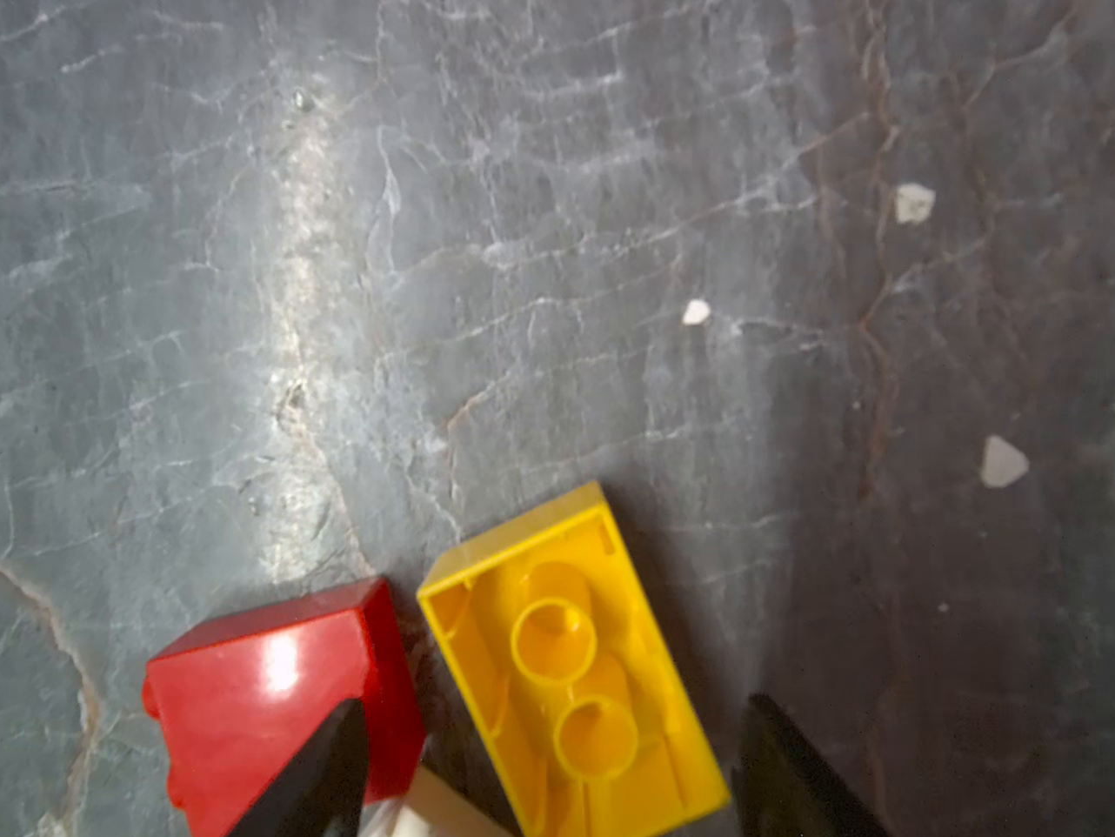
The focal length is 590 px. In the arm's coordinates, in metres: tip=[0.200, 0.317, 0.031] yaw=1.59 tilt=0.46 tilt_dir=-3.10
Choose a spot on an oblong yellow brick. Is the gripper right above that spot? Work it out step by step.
Oblong yellow brick: at (571, 681)
Where the gripper would land: (536, 736)
Gap right in the image ~ 0.005 m
Gap up in the image ~ 0.010 m
Image right, in the arm's axes = (cos(yaw), sin(yaw)) = (cos(1.59), sin(1.59)) = (-0.019, 1.000)
Image up, in the arm's axes = (-sin(yaw), cos(yaw)) = (-1.000, -0.019)
Move = gap right * image right + gap up * image up = 0.005 * (-0.019, 1.000) + 0.010 * (-1.000, -0.019) = (-0.010, 0.005) m
New position = tip + move = (0.200, 0.317) + (-0.010, 0.005) = (0.190, 0.322) m
Length of the move = sqrt((-0.010)**2 + 0.005**2) = 0.011 m
Lined up (within 0.02 m)? 0.011 < 0.02, so yes
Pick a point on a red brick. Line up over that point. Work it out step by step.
Red brick: at (260, 710)
Where the gripper would land: (536, 736)
Gap right in the image ~ -0.047 m
Gap up in the image ~ 0.001 m
Image right, in the arm's axes = (cos(yaw), sin(yaw)) = (cos(1.59), sin(1.59)) = (-0.019, 1.000)
Image up, in the arm's axes = (-sin(yaw), cos(yaw)) = (-1.000, -0.019)
Move = gap right * image right + gap up * image up = -0.047 * (-0.019, 1.000) + 0.001 * (-1.000, -0.019) = (0.000, -0.047) m
New position = tip + move = (0.200, 0.317) + (0.000, -0.047) = (0.200, 0.270) m
Length of the move = sqrt(0.000**2 + (-0.047)**2) = 0.047 m
Lined up before moving (within 0.02 m)? 0.047 >= 0.02, so no
